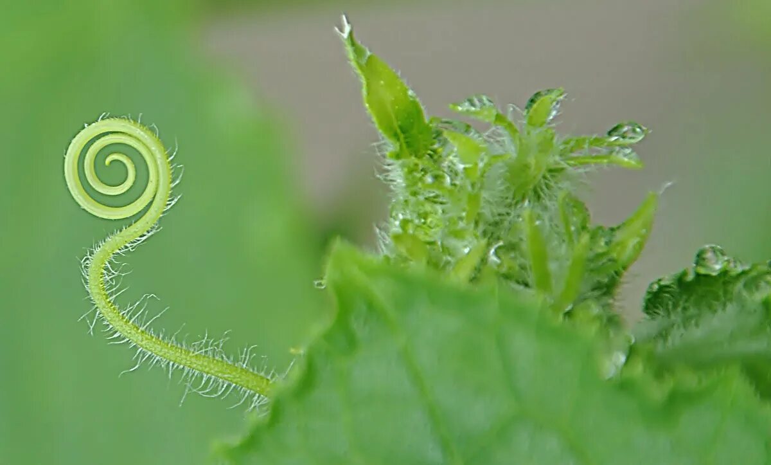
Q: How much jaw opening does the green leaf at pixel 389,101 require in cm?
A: 0.4 centimetres
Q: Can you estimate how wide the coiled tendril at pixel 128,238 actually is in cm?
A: 0.9 centimetres
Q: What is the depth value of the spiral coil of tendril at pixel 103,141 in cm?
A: 10.4 centimetres
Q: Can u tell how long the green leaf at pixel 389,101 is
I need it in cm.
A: 1.2 centimetres
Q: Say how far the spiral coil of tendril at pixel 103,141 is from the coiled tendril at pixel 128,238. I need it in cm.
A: 0.8 centimetres
